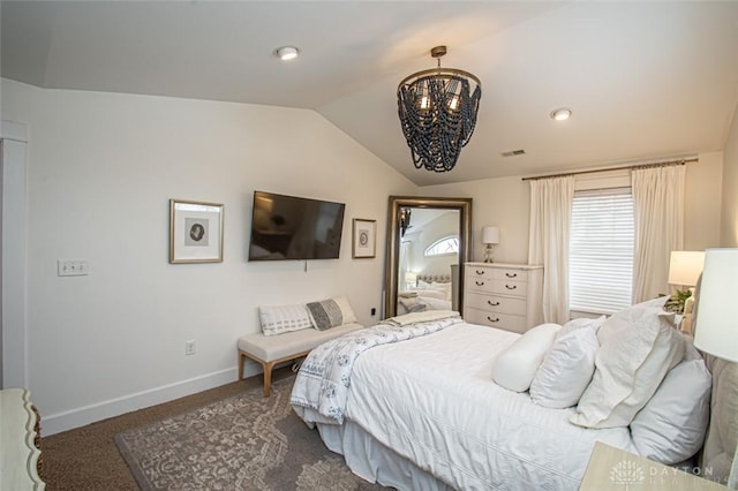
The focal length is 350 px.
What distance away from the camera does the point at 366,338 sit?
2385 millimetres

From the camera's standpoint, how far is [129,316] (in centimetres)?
278

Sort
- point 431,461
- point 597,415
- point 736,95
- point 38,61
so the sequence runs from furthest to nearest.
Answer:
point 736,95 > point 38,61 > point 431,461 > point 597,415

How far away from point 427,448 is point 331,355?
82cm

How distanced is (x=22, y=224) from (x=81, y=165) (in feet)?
1.73

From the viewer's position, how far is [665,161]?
3.42 metres

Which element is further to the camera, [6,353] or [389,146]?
[389,146]

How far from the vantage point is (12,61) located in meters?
2.00

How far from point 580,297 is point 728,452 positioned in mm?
3180

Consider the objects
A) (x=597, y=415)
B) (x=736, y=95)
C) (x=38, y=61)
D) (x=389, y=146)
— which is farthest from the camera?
(x=389, y=146)

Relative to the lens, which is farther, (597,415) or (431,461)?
(431,461)

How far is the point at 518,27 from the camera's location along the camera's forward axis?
7.82 ft

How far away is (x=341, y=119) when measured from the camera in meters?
4.03

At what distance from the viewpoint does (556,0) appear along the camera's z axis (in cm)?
211

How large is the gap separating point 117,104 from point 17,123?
1.97 ft

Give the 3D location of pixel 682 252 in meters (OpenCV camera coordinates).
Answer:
(2.43, 0.06, 2.75)

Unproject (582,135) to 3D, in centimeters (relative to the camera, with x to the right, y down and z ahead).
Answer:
(205, -105, 339)

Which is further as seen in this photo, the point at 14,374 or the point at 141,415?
the point at 141,415

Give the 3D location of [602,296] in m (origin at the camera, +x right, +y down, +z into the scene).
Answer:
(2.53, 0.56, 3.85)

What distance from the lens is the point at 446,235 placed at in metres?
4.86

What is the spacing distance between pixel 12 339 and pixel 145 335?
778 mm

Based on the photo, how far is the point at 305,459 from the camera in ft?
7.26

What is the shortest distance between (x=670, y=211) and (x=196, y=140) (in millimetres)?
4399
